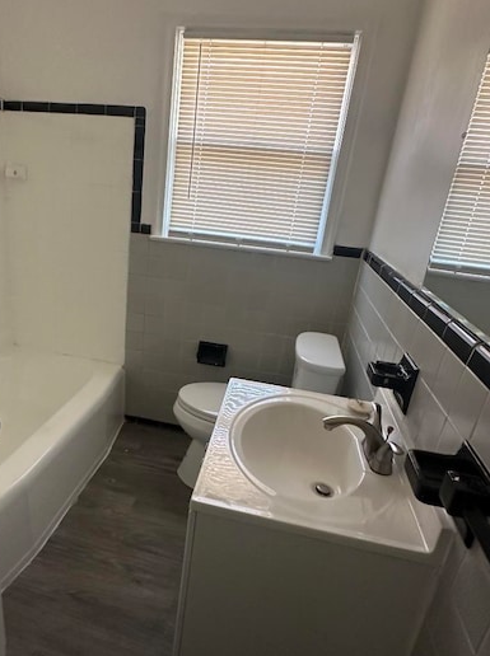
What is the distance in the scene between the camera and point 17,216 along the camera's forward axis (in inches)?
88.0

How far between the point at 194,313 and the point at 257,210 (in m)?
0.60

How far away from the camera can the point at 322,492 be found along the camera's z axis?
46.4 inches

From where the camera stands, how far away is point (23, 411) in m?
2.20

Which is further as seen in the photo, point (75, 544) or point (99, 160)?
point (99, 160)

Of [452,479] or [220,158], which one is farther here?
[220,158]

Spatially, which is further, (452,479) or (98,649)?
(98,649)

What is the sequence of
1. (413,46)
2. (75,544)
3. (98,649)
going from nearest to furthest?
(98,649) → (75,544) → (413,46)

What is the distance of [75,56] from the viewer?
6.56 feet

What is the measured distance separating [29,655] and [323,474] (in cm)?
103

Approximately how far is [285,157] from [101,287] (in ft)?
3.72

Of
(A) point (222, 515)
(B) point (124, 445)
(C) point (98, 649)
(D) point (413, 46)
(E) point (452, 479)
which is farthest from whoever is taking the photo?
(B) point (124, 445)

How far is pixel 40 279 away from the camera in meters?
2.34

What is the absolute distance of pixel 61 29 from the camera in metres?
1.97

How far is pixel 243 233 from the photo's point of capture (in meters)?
2.21

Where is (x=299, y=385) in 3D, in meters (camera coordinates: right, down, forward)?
(0.22, 0.25, 1.92)

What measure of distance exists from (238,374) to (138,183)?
110 cm

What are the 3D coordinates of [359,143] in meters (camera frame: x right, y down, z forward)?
(0.48, -0.81, 2.05)

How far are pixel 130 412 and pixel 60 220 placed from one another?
1.14 meters

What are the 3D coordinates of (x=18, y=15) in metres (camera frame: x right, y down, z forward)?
(-1.06, -1.45, 1.97)

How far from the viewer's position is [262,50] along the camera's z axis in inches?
78.0

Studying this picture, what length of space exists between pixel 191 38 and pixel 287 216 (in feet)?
2.91

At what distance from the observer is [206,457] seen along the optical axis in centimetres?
103
